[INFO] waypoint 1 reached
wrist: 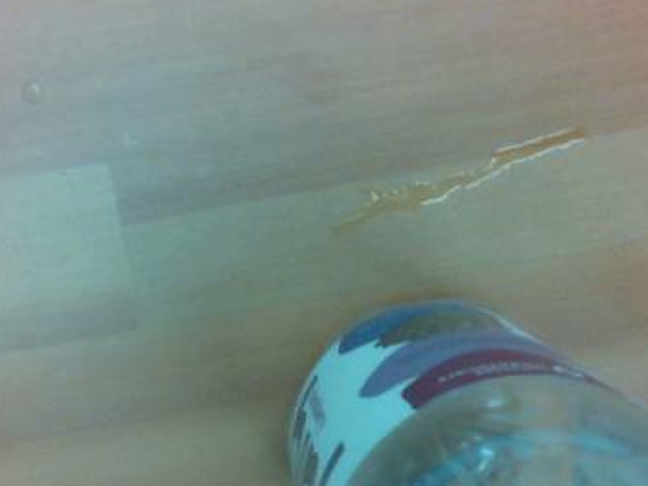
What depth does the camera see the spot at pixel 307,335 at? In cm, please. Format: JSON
{"value_cm": 29}

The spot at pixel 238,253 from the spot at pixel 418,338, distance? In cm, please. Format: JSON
{"value_cm": 7}

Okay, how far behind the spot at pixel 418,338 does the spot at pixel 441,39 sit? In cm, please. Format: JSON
{"value_cm": 6}

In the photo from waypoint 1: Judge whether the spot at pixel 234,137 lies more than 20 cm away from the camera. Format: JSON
{"value": true}

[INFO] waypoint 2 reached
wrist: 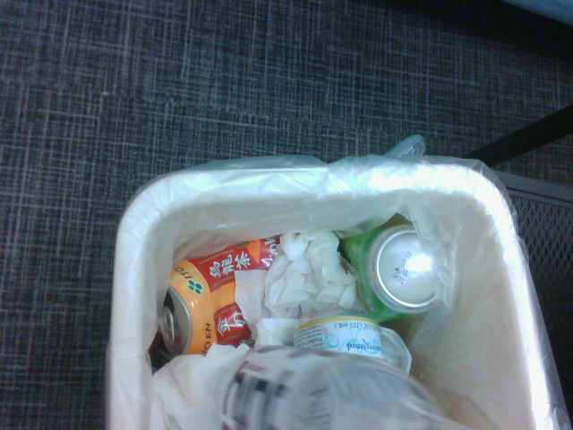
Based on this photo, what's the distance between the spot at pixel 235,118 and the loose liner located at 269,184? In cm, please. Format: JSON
{"value_cm": 43}

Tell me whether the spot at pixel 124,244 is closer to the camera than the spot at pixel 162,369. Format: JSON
{"value": true}

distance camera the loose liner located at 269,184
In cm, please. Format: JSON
{"value_cm": 31}

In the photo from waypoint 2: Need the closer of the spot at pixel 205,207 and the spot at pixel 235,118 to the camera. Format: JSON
{"value": "spot at pixel 205,207"}

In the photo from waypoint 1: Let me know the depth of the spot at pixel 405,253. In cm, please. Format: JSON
{"value_cm": 29}

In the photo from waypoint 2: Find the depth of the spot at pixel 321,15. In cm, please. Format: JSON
{"value_cm": 76}

